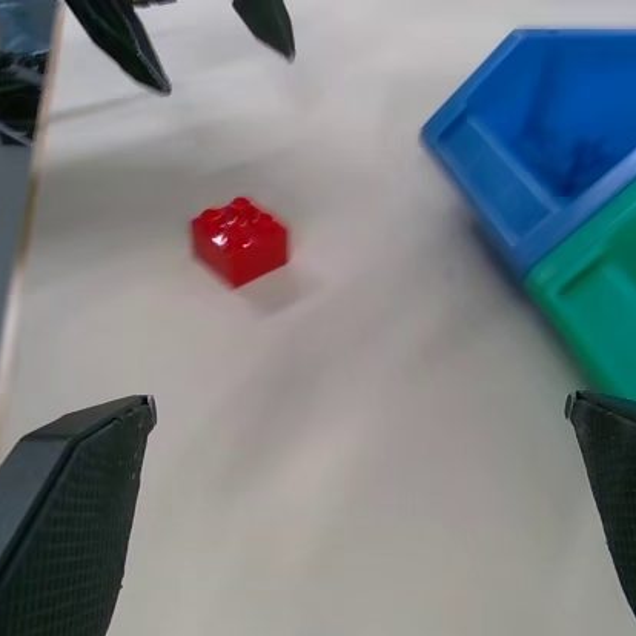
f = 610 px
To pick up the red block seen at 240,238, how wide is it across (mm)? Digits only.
38
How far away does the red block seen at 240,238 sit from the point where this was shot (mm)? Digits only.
257
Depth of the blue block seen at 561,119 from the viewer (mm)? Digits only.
308
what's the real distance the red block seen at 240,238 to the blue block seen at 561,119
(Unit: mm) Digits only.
179
